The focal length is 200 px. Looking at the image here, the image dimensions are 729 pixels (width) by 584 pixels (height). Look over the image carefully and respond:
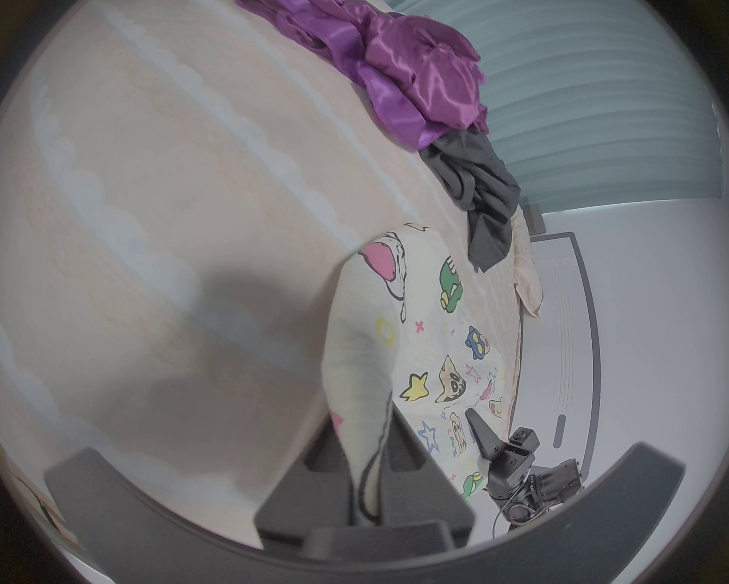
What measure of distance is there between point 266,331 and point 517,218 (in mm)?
1317

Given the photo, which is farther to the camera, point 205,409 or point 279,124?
point 279,124

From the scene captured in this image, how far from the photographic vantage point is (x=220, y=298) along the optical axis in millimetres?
72

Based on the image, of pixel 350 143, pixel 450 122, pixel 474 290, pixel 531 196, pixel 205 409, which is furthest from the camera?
pixel 531 196

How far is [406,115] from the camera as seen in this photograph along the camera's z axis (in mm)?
151

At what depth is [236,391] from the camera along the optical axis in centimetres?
7.3

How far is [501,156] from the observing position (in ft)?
3.47

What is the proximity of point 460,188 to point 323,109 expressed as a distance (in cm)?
21.6

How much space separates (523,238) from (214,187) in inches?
47.69

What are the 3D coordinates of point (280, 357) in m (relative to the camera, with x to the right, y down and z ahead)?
(-0.040, 0.031, 0.089)

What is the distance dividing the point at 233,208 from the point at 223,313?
1.88 inches

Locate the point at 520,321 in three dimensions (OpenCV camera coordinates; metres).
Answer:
(0.871, 0.166, 0.938)

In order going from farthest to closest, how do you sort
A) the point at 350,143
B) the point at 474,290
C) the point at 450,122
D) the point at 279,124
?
the point at 474,290 > the point at 450,122 > the point at 350,143 > the point at 279,124

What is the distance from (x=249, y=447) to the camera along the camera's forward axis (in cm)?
7.1

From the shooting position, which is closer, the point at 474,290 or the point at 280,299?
the point at 280,299

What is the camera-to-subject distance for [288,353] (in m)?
0.09

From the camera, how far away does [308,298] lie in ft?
0.34

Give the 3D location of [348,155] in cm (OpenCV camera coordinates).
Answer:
(-1.1, -10.0, 12.9)

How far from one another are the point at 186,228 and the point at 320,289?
71 millimetres

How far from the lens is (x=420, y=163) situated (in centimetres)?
21.1

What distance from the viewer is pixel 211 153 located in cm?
6.7

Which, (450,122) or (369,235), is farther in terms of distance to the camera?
(450,122)

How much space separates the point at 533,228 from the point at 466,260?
1.48 m
